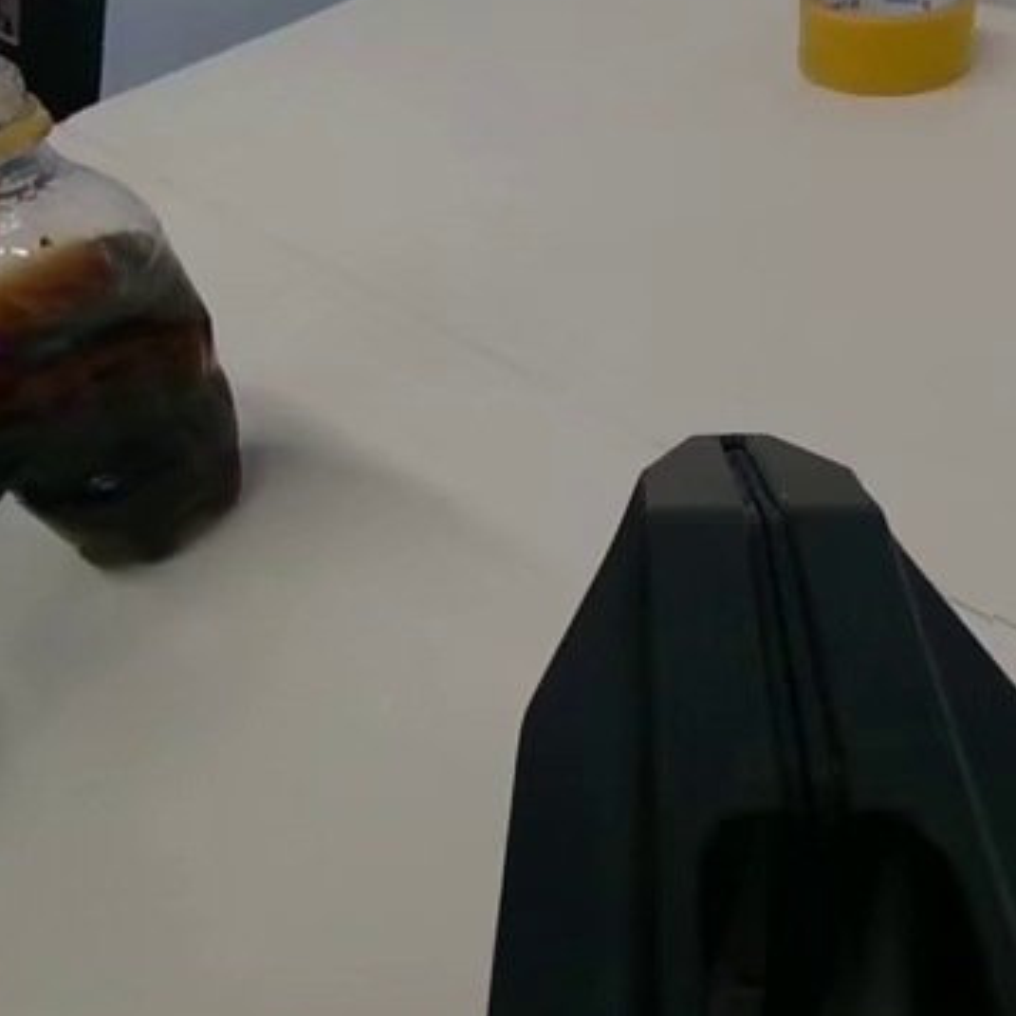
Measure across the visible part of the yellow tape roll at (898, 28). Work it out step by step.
Actual size ~ 8.2 cm
Edge pixels: (801, 28), (971, 28)
Size in pixels = 971 - 801 = 170 px
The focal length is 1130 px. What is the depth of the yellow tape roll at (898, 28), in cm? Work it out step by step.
Depth = focal length * actual size / size in pixels = 1130 * 8.2 / 170 = 54.5 cm
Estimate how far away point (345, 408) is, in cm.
39.6
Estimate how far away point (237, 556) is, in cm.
34.4
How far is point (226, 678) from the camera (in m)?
0.308
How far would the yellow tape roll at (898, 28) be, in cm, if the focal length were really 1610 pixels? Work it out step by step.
Depth = focal length * actual size / size in pixels = 1610 * 8.2 / 170 = 77.7 cm
